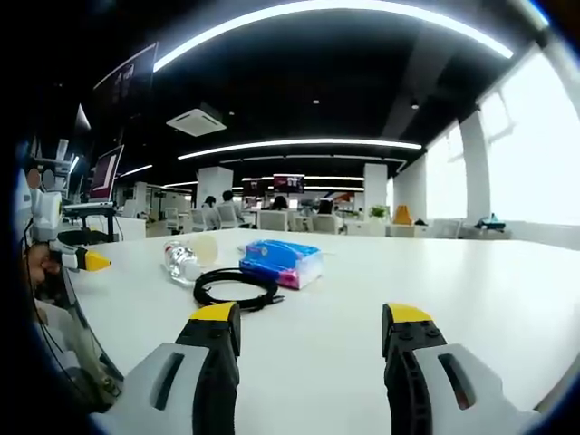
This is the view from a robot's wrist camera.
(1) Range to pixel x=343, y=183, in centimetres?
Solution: Roughly 468.6 cm
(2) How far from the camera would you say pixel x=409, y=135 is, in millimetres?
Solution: Roughly 3375 mm
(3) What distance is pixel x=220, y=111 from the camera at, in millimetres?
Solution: Roughly 2786 mm
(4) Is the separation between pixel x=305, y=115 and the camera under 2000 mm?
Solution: No
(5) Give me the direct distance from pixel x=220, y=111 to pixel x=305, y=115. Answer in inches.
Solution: Roughly 61.5 in
